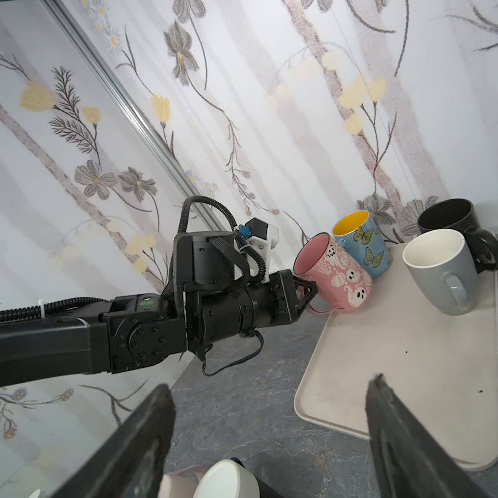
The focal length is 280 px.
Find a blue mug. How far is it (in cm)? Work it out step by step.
Pixel: (363, 246)
Edge pixels: (345, 216), (385, 271)
Apparent span = √((385 - 345)² + (271 - 216)²) = 68 px
Actual span ≈ 13.6 cm
Depth = focal length × actual span / apparent span = 280 × 13.6 / 68 = 56.0 cm
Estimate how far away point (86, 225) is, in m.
0.721
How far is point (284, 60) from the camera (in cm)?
57.2
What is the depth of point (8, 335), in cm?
26.0
